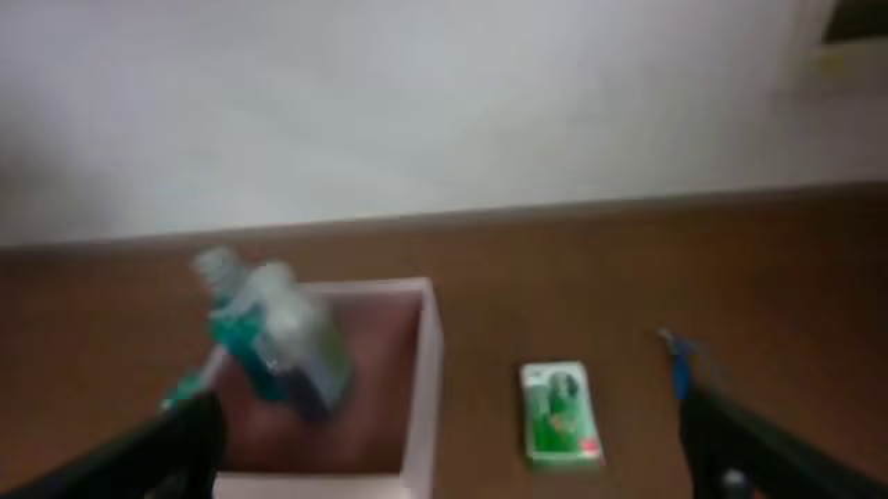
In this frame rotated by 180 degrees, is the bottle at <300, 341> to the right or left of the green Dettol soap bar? Right
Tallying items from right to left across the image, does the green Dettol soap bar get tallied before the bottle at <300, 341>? Yes
